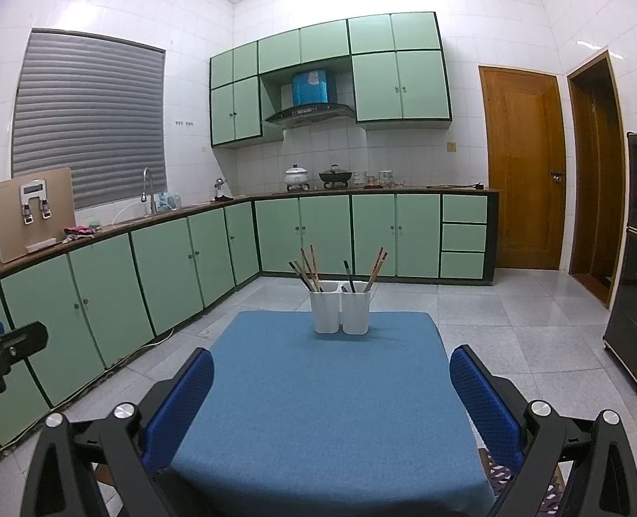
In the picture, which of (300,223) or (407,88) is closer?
(407,88)

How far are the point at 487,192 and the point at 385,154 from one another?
42.86 inches

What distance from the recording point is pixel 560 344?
3.925 ft

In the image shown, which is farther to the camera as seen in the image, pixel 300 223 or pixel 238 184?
pixel 238 184

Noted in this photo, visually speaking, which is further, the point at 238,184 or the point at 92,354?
the point at 238,184

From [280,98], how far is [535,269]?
3.264 meters

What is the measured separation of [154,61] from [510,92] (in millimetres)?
3342

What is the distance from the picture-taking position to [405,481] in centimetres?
30.8

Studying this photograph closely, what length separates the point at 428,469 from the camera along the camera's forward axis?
0.319 meters

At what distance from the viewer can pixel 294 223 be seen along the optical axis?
2.599 meters

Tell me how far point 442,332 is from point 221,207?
1.875 meters

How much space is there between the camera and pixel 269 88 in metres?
2.607

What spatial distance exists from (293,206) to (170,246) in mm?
1172

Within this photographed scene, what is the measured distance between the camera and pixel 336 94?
2636mm

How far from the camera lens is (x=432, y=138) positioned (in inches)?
96.53

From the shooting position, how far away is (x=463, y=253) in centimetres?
214.2

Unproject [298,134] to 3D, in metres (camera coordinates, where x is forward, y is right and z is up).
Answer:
(2.897, -0.220, 1.321)

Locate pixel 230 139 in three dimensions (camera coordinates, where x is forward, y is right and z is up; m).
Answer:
(2.706, -0.901, 1.214)

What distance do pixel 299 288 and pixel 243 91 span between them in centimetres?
202.3

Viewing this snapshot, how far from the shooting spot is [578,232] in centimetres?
200.1

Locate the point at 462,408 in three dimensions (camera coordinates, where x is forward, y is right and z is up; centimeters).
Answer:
(42.7, 25.6, -27.1)

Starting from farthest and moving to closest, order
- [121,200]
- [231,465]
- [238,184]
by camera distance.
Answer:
[238,184], [121,200], [231,465]

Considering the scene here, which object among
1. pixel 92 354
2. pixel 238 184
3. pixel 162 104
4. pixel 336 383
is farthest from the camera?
pixel 238 184
